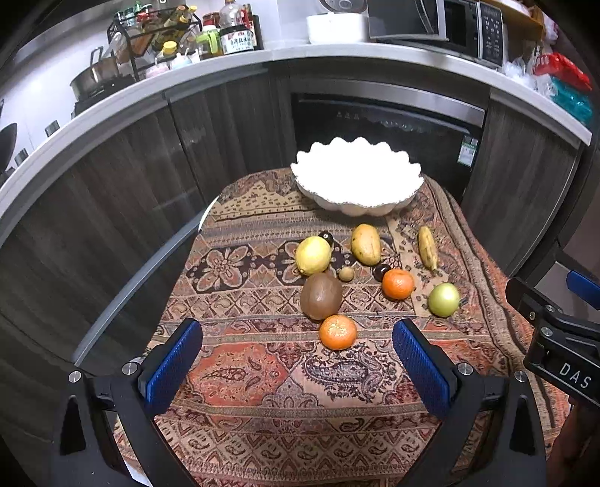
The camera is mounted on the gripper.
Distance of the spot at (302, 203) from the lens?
I'd estimate 0.488 metres.
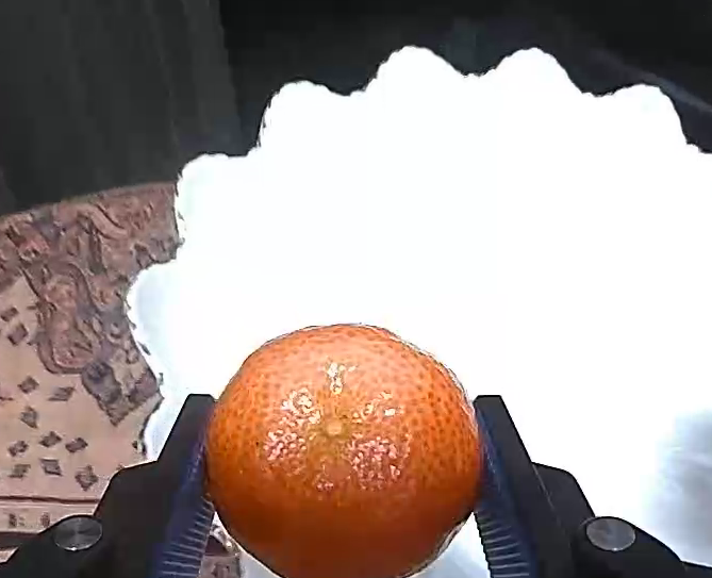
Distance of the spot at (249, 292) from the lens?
I'd estimate 0.271 metres.
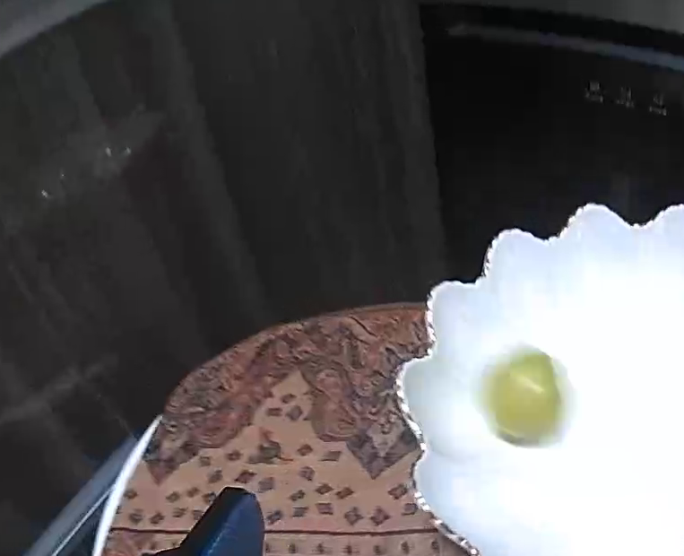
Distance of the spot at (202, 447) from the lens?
I'd estimate 0.352 metres.
